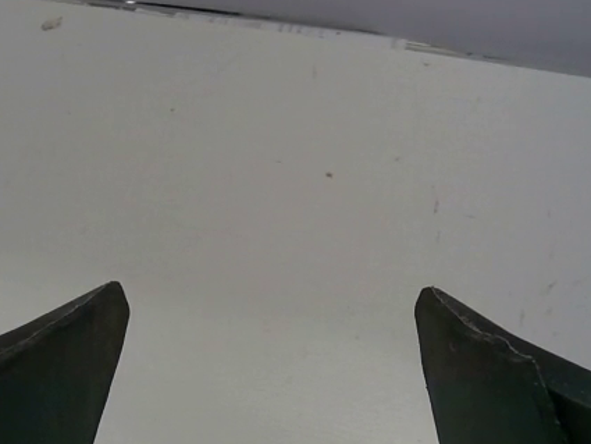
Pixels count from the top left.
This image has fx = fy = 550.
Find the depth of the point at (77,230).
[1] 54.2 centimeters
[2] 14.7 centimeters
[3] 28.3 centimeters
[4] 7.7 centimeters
1
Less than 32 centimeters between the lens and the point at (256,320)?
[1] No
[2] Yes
1
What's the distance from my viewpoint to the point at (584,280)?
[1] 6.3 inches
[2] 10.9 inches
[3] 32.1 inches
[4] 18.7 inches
4
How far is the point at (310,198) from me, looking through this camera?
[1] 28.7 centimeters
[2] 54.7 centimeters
2
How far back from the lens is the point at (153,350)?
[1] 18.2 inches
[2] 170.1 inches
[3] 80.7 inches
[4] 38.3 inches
1
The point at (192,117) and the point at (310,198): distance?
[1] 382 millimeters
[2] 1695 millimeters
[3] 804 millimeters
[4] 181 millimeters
4
